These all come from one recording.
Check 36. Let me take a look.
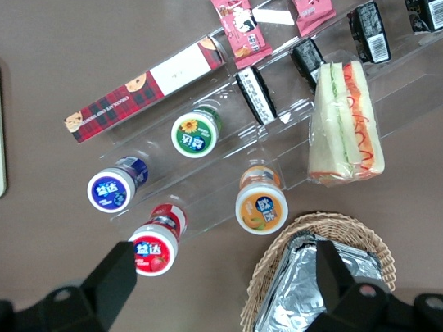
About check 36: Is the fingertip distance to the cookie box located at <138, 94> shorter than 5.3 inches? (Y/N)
N
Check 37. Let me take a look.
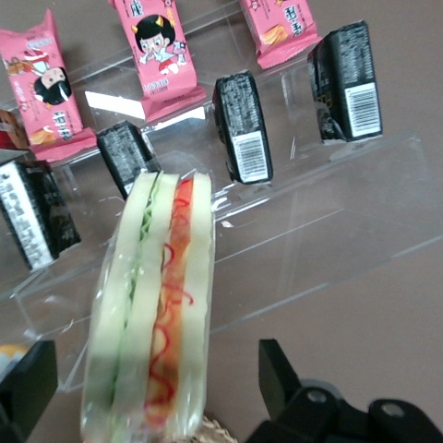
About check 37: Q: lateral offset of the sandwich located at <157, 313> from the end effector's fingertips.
left: 0.1 inches
